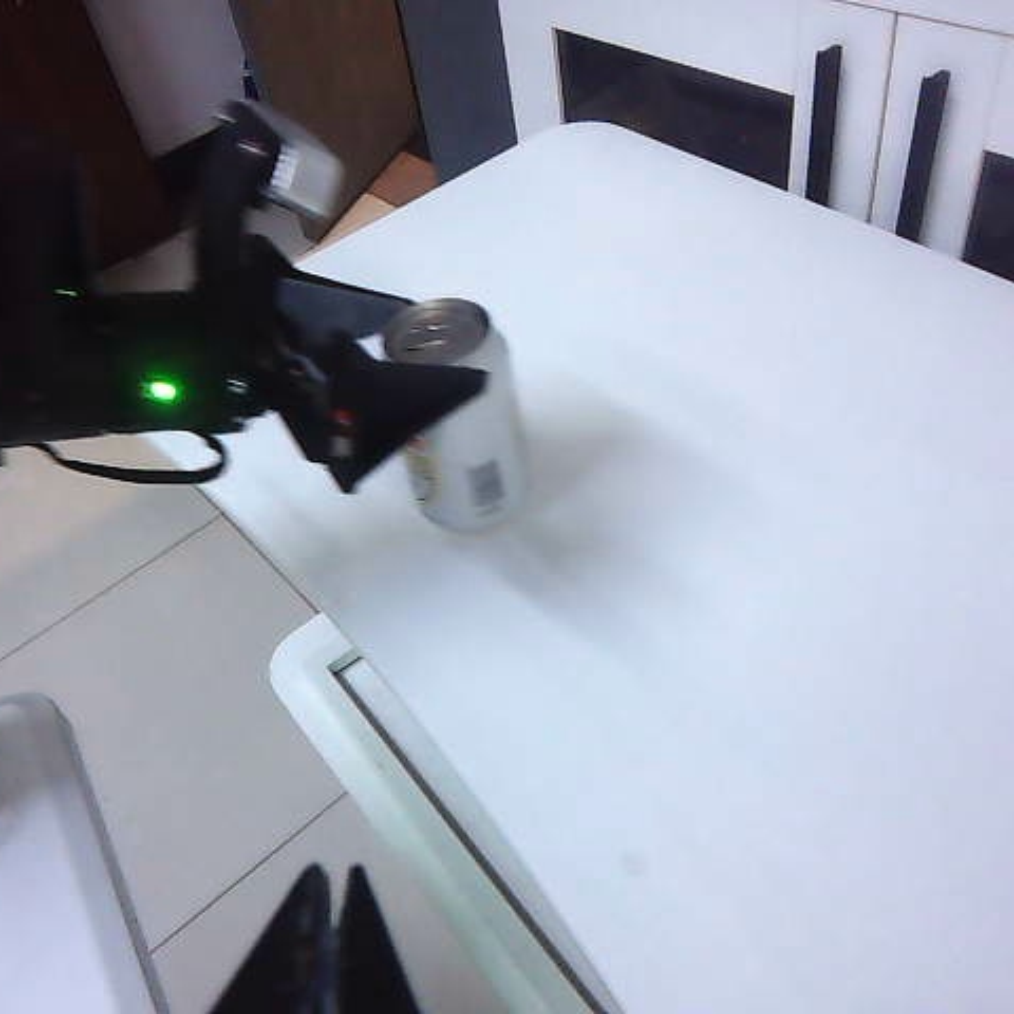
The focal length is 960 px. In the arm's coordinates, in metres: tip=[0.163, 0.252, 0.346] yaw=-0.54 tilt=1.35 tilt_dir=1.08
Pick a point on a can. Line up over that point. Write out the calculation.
Can: pixel (461, 436)
Spot straight below the gripper: below the picture
Gap right in the picture ≈ -0.023 m
Gap up in the picture ≈ 0.314 m
Picture right, in the arm's axes = (cos(yaw), sin(yaw)) = (cos(-0.54), sin(-0.54)) = (0.858, -0.514)
Picture up, in the arm's axes = (-sin(yaw), cos(yaw)) = (0.514, 0.858)
Move = gap right · picture right + gap up · picture up = -0.023 · (0.858, -0.514) + 0.314 · (0.514, 0.858) = (0.142, 0.281) m
New position = tip + move = (0.163, 0.252) + (0.142, 0.281) = (0.305, 0.533) m
Distance to move = √(0.142² + 0.281²) = 0.315 m
Already lined up (within 0.02 m)? 0.315 ≥ 0.02, so no
